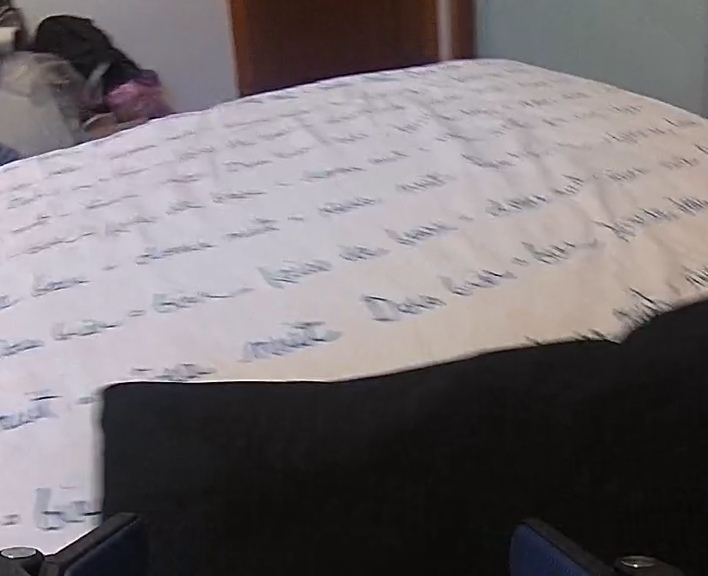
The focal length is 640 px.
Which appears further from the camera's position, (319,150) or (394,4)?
(394,4)

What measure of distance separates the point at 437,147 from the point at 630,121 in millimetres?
209

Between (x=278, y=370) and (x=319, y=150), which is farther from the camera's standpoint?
(x=319, y=150)

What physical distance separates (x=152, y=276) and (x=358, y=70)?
231.5cm

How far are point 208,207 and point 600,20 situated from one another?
1017mm

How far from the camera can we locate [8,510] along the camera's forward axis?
21.1 cm

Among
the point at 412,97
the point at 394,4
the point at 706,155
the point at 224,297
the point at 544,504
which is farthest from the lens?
the point at 394,4

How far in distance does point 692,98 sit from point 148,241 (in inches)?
38.02

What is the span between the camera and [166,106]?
7.357ft

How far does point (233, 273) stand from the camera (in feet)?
1.174

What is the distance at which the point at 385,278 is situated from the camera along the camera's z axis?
0.340m

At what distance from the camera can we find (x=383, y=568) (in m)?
0.166

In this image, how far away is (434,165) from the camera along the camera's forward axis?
48.1cm

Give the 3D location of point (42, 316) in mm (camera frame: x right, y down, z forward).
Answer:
(-176, 12, 334)

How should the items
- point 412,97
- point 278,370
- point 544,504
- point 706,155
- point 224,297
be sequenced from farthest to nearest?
point 412,97 → point 706,155 → point 224,297 → point 278,370 → point 544,504

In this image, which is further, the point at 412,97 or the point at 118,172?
the point at 412,97

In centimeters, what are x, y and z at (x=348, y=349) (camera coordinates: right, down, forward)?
(-0.3, 2.7, 28.6)

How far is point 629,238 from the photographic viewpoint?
364 mm

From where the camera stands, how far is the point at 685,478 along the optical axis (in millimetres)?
183

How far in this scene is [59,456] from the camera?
236 millimetres

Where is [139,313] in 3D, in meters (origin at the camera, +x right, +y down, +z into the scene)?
(-0.114, 0.012, 0.328)

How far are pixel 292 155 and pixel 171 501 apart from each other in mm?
382

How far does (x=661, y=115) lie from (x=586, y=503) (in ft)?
1.723
